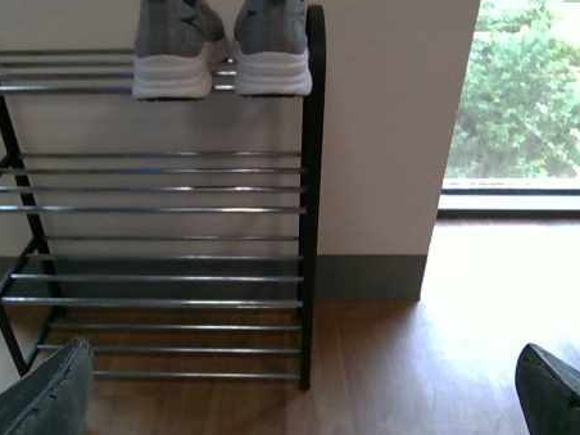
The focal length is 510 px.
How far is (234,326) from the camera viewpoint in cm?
91.5

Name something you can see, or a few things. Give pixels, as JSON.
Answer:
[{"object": "rack", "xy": [154, 209]}]

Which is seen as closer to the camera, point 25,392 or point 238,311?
point 25,392

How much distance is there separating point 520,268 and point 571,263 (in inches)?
5.24

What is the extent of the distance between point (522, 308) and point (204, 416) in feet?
2.23

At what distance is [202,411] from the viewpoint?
0.81 meters

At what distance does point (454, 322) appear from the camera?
1019 mm

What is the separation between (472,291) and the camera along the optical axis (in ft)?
3.63

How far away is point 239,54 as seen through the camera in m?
0.54

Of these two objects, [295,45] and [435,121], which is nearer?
[295,45]

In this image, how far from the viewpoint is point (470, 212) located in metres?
1.37

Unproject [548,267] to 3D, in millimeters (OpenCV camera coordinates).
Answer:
(591, 116, 1192)

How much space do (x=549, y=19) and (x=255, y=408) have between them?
0.96 metres

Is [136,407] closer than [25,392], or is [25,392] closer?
[25,392]

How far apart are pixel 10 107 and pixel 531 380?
0.77m

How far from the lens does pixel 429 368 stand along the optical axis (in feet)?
2.98

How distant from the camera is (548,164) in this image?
128.2 cm

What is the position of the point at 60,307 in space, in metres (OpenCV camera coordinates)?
(-0.436, 0.171, 0.942)
